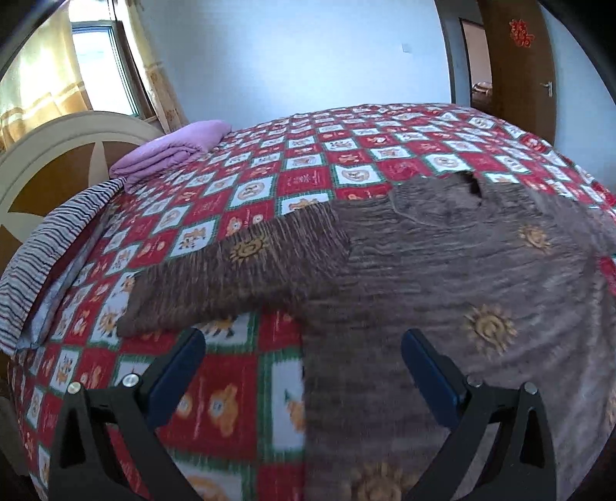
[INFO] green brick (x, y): no green brick in view
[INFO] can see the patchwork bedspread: 1
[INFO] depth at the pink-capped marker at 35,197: no pink-capped marker visible
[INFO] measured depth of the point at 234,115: 1.69 m
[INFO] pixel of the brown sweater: 442,269
